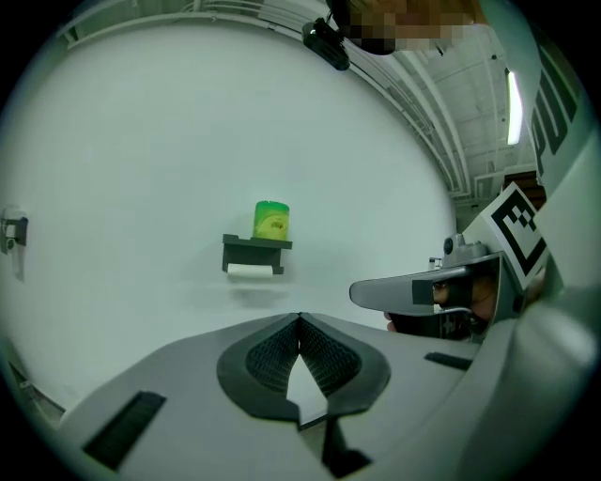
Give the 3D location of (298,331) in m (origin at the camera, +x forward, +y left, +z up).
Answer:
(0.098, 0.002, -0.068)

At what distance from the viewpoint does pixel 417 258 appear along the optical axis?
3.107 ft

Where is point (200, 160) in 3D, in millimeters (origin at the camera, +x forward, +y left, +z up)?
(327, 287, 235)

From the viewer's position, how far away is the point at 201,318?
1.059ft

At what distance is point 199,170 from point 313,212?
383mm

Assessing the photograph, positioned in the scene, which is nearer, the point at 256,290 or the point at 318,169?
the point at 256,290

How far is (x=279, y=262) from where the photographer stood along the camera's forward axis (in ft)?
1.433

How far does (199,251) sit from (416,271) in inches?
53.70

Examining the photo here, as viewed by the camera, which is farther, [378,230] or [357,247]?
[378,230]

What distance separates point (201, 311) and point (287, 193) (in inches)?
17.31

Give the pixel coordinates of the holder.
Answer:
[255, 248]

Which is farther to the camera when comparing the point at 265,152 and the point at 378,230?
the point at 378,230

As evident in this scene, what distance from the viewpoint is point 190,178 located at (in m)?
0.318

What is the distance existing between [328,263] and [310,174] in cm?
33.8

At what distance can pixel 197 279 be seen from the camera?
32.8 cm

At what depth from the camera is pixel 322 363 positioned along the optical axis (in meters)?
0.075

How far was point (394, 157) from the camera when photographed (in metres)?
0.820

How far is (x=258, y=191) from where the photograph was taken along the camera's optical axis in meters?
0.408
